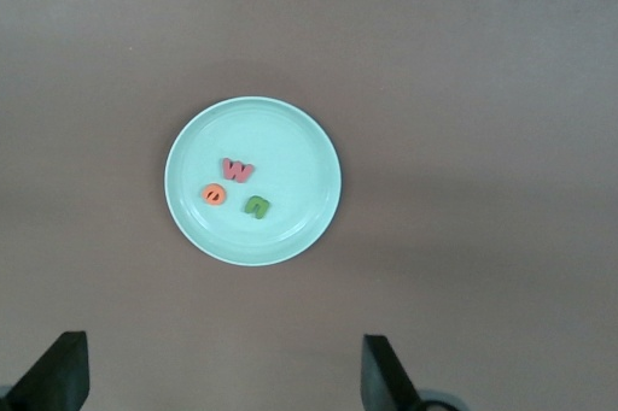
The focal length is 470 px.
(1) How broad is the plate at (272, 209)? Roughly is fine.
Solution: 0.20 meters.
